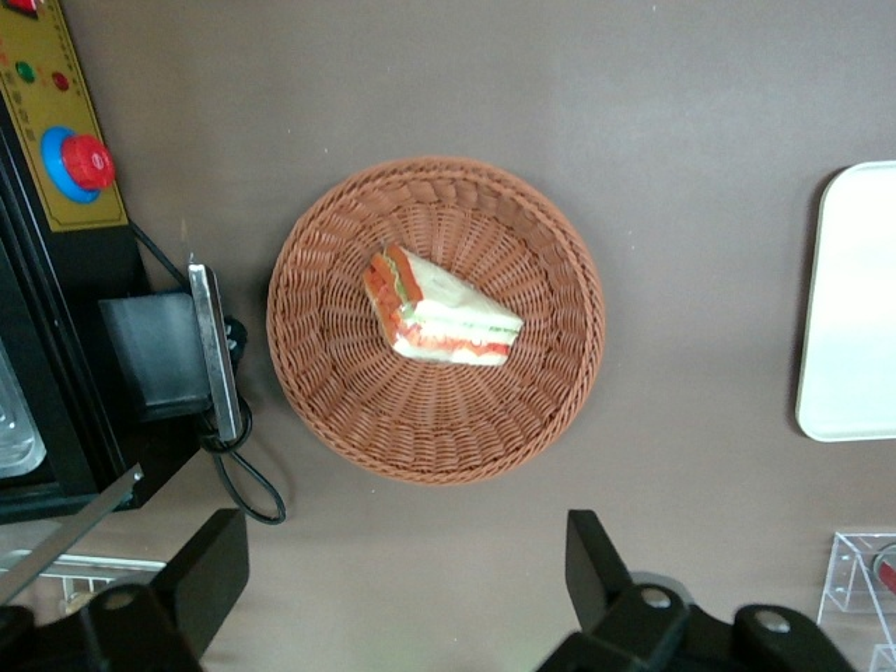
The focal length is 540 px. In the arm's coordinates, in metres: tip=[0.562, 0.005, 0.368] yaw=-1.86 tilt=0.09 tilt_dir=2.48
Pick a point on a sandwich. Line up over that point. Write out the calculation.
Sandwich: pixel (441, 315)
Going straight down, the gripper lands at: (444, 328)
Gap right in the image ≈ -0.002 m
Gap up in the image ≈ 0.012 m
Image right, in the arm's axes = (cos(yaw), sin(yaw)) = (cos(-1.86), sin(-1.86)) = (-0.285, -0.958)
Image up, in the arm's axes = (-sin(yaw), cos(yaw)) = (0.958, -0.285)
Move = gap right × image right + gap up × image up = -0.002 × (-0.285, -0.958) + 0.012 × (0.958, -0.285) = (0.012, -0.002) m
New position = tip + move = (0.562, 0.005) + (0.012, -0.002) = (0.574, 0.003) m
Length of the move = √(0.012² + (-0.002)²) = 0.012 m
Lined up to begin with (within 0.02 m)? 0.012 < 0.02, so yes
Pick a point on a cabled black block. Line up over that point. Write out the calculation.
Cabled black block: pixel (161, 357)
Going straight down, the gripper lands at: (444, 328)
Gap right in the image ≈ -0.252 m
Gap up in the image ≈ -0.036 m
Image right, in the arm's axes = (cos(yaw), sin(yaw)) = (cos(-1.86), sin(-1.86)) = (-0.285, -0.958)
Image up, in the arm's axes = (-sin(yaw), cos(yaw)) = (0.958, -0.285)
Move = gap right × image right + gap up × image up = -0.252 × (-0.285, -0.958) + (-0.036) × (0.958, -0.285) = (0.037, 0.252) m
New position = tip + move = (0.562, 0.005) + (0.037, 0.252) = (0.599, 0.257) m
Length of the move = √(0.037² + 0.252²) = 0.255 m
Lined up to begin with (within 0.02 m)? 0.255 ≥ 0.02, so no
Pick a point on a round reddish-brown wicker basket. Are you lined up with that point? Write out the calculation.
Round reddish-brown wicker basket: pixel (336, 420)
Going straight down, the gripper lands at: (444, 328)
Gap right in the image ≈ -0.108 m
Gap up in the image ≈ -0.108 m
Image right, in the arm's axes = (cos(yaw), sin(yaw)) = (cos(-1.86), sin(-1.86)) = (-0.285, -0.958)
Image up, in the arm's axes = (-sin(yaw), cos(yaw)) = (0.958, -0.285)
Move = gap right × image right + gap up × image up = -0.108 × (-0.285, -0.958) + (-0.108) × (0.958, -0.285) = (-0.073, 0.134) m
New position = tip + move = (0.562, 0.005) + (-0.073, 0.134) = (0.489, 0.139) m
Length of the move = √((-0.073)² + 0.134²) = 0.153 m
Lined up (within 0.02 m)? 0.153 ≥ 0.02, so no
